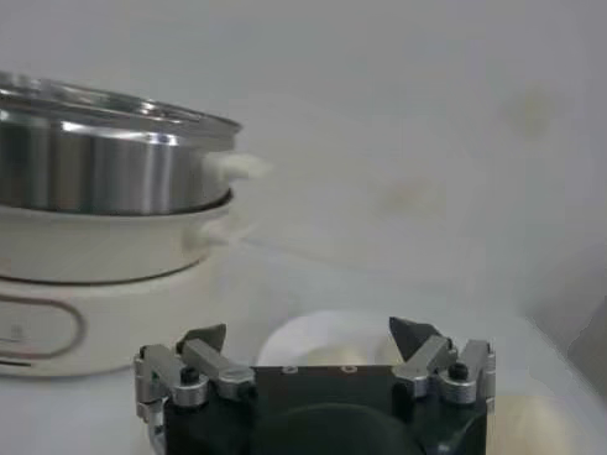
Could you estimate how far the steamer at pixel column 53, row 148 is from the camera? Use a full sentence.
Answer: The camera is separated from the steamer at pixel column 53, row 148 by 25.0cm.
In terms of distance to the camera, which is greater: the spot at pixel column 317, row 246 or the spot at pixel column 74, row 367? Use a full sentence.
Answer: Ranking the spot at pixel column 317, row 246 and the spot at pixel column 74, row 367 by depth, the farther comes out as the spot at pixel column 317, row 246.
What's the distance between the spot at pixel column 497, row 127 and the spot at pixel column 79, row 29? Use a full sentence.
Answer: The real-world distance between the spot at pixel column 497, row 127 and the spot at pixel column 79, row 29 is approximately 71.3cm.
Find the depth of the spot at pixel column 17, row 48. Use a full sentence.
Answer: The spot at pixel column 17, row 48 appears at a camera distance of 71.2cm.
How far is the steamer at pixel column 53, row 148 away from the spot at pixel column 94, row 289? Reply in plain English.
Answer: Straight-line distance, the steamer at pixel column 53, row 148 to the spot at pixel column 94, row 289: 10.3cm.
